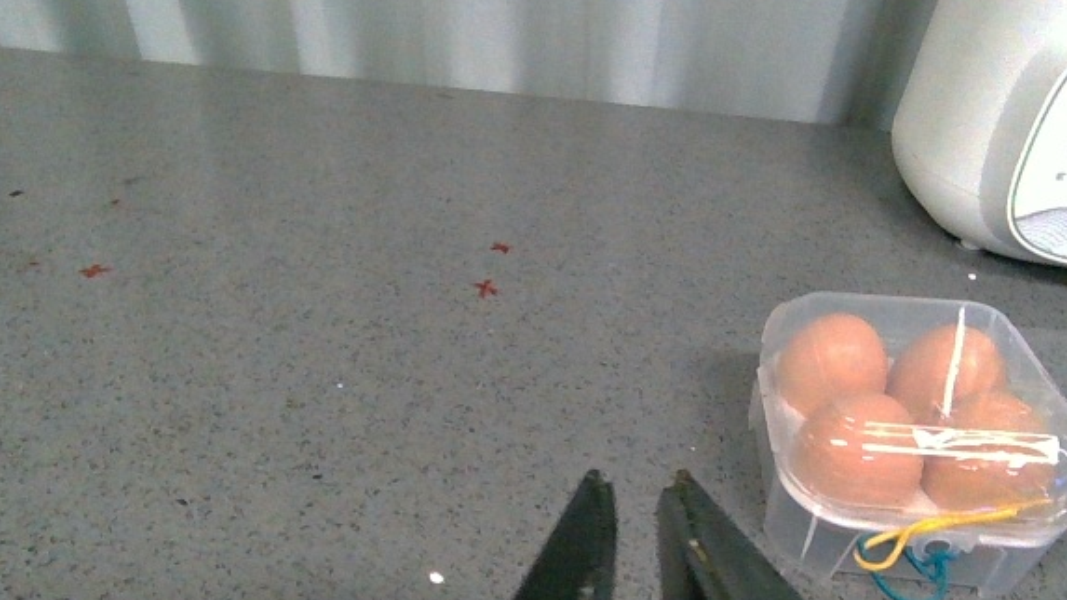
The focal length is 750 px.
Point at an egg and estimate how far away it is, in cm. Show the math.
Position in the image: (835, 358)
Opposite edges: (777, 377), (883, 344)
Apparent span = sqrt((883 - 777)^2 + (377 - 344)^2) = 111 px
Physical span ≈ 4.5 cm
Distance = focal length * physical span / apparent span = 750 * 4.5 / 111 = 30.4 cm
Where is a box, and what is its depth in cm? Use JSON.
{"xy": [913, 414], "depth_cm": 26.1}
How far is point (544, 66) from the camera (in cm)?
67.9
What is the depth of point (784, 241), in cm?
47.8
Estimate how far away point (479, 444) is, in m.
0.308
